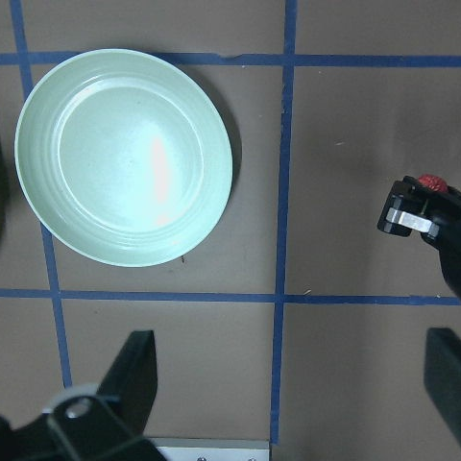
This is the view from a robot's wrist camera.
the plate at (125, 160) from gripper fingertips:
12 in
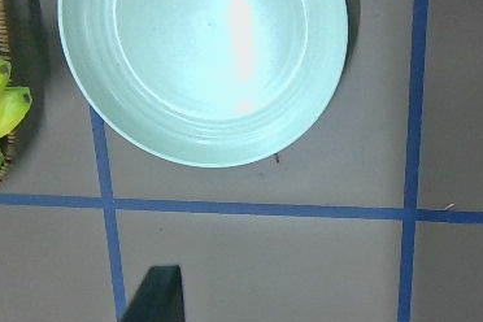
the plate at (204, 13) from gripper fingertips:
12 in
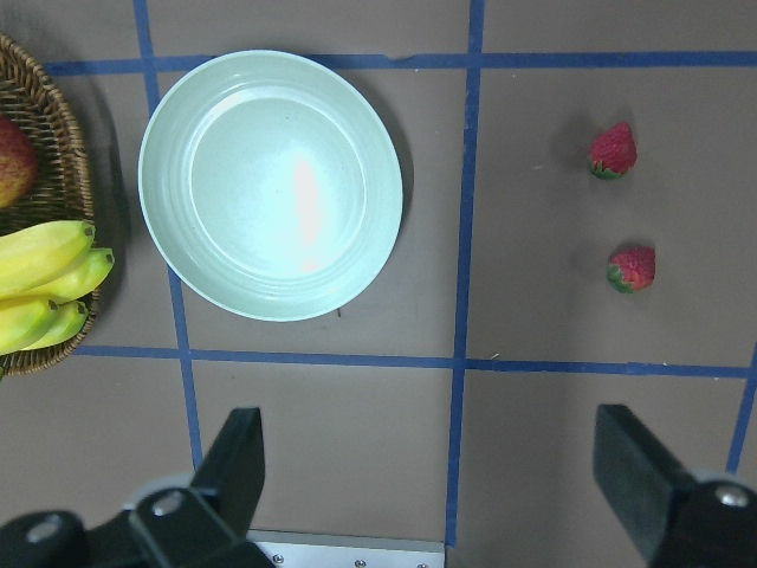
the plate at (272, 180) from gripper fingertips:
12 in
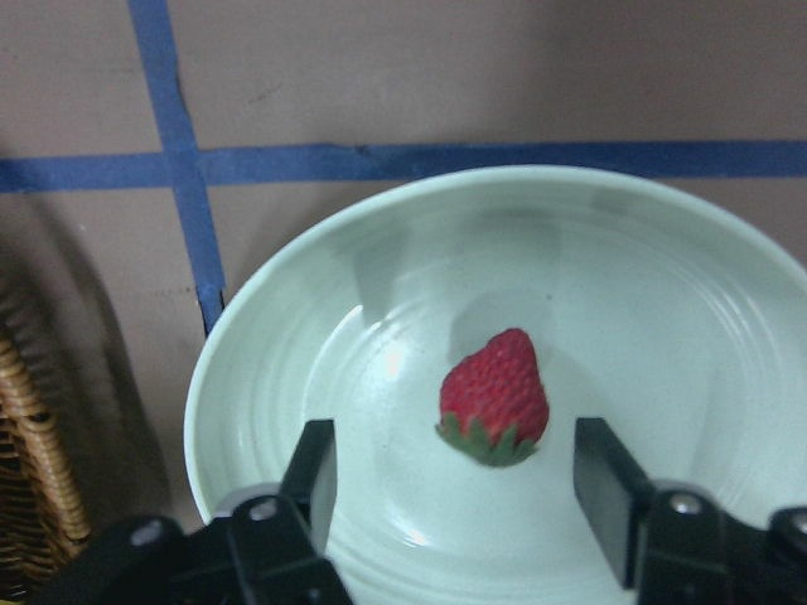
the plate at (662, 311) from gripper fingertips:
3 in
